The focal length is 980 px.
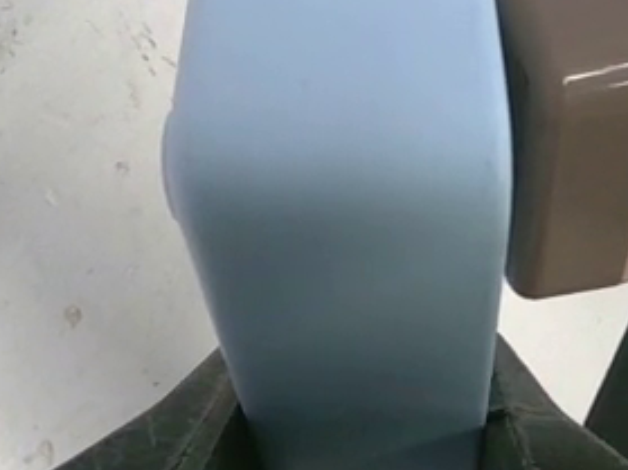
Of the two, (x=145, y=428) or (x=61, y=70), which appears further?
(x=61, y=70)

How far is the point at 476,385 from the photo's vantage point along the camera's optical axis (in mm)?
98

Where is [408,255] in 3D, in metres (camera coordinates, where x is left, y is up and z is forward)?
(-0.008, -0.002, 0.081)

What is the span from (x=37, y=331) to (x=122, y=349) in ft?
0.08

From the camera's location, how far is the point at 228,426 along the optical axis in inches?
4.08

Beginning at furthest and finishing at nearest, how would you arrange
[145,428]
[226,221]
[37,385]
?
[37,385], [145,428], [226,221]

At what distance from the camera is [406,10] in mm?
82

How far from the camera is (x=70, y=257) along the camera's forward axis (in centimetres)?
27.6

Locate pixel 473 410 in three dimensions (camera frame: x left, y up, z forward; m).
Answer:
(-0.017, -0.019, 0.102)

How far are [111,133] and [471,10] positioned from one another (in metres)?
0.21

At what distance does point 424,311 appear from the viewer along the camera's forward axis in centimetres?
8.8

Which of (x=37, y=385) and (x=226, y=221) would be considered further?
(x=37, y=385)

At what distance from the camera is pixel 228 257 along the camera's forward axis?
8.2 centimetres

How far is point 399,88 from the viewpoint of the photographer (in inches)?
3.03

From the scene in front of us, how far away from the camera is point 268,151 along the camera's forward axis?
0.07 metres

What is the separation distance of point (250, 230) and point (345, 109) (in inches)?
0.49

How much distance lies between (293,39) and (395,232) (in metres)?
0.02

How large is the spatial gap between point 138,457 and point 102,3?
0.21m

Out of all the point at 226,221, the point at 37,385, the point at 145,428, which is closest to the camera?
the point at 226,221

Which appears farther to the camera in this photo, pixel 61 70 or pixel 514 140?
pixel 61 70

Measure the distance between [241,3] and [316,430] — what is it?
4.7cm

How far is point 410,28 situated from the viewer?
8.1 cm

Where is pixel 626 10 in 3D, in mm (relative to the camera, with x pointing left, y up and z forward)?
(-30, 21, 90)
